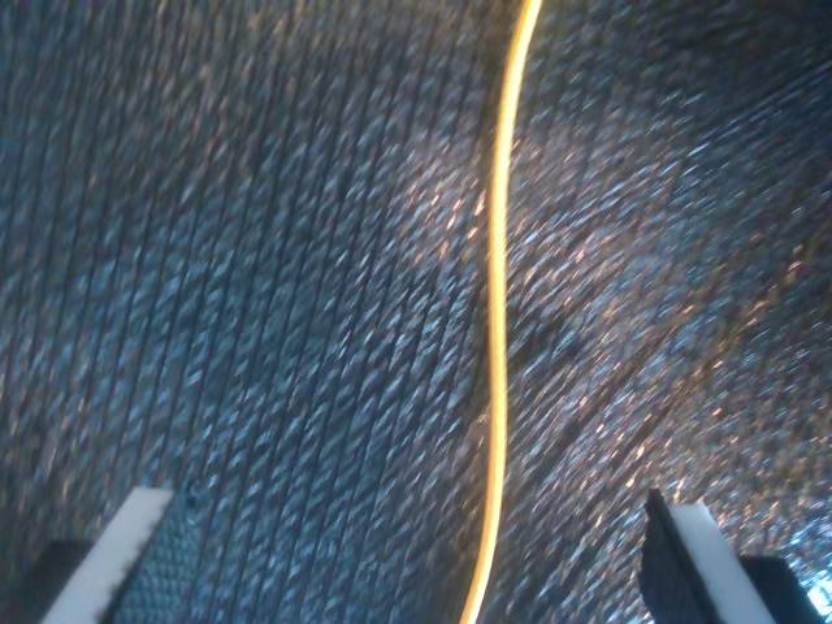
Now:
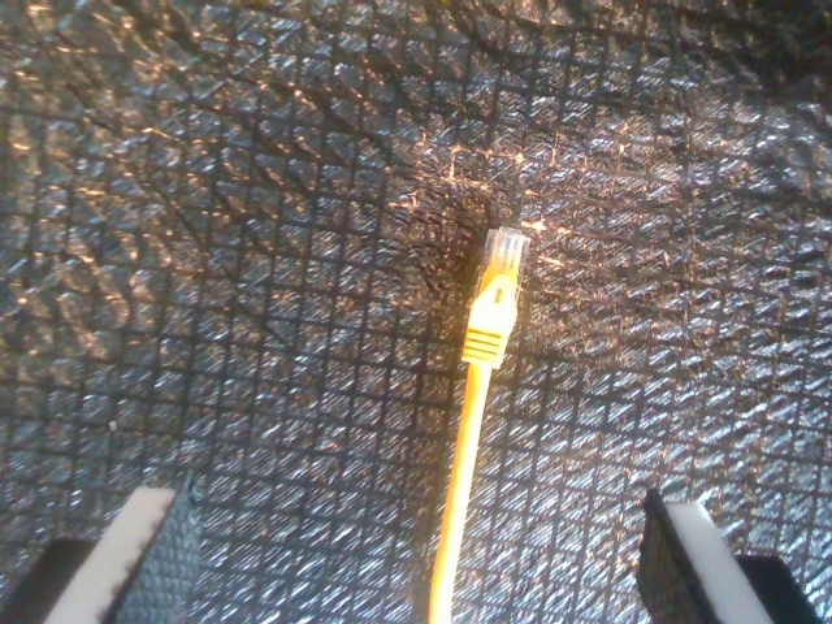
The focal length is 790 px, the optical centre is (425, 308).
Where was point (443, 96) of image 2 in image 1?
out of view
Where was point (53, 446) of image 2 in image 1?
out of view
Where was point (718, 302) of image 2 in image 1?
out of view
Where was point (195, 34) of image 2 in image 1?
out of view
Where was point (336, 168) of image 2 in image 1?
out of view
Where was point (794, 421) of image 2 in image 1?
out of view
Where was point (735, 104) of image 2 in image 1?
out of view
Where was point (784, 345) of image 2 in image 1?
out of view
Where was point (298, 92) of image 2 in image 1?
out of view
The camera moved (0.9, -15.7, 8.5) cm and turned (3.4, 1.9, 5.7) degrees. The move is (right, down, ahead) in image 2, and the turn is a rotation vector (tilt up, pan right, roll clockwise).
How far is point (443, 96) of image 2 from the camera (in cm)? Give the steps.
In image 1: out of view, so can't triangulate
Depth by eye ≈ 21.3 cm
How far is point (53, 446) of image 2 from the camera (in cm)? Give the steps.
In image 1: out of view, so can't triangulate
Depth by eye ≈ 21.7 cm
